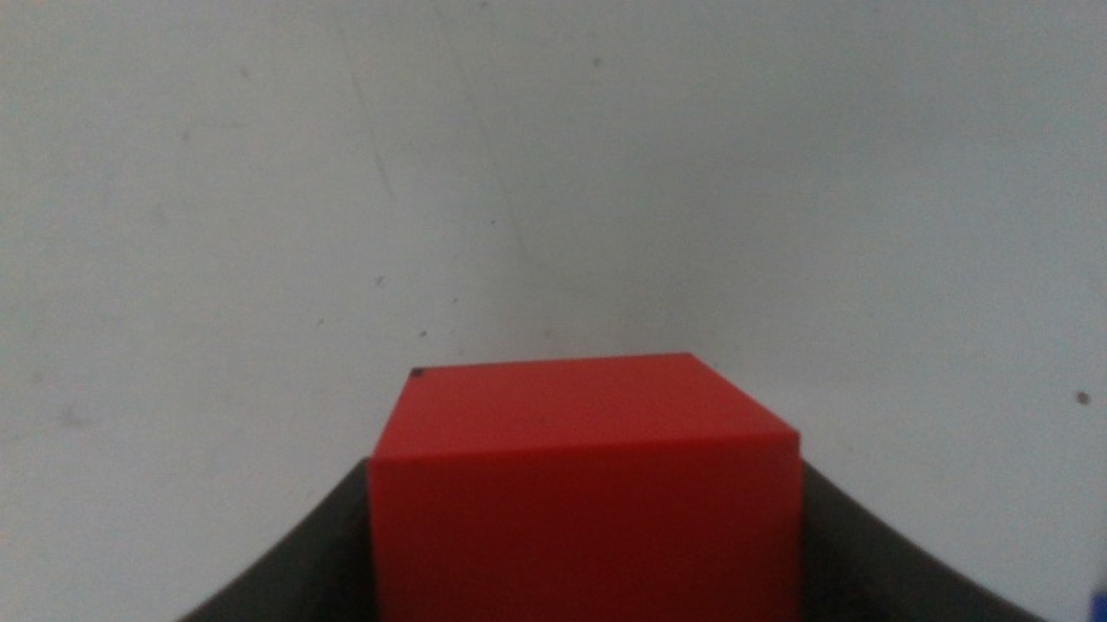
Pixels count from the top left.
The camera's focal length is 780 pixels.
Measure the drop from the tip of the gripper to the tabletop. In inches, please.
2.6
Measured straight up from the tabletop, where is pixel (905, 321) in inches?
0.0
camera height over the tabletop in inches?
7.2
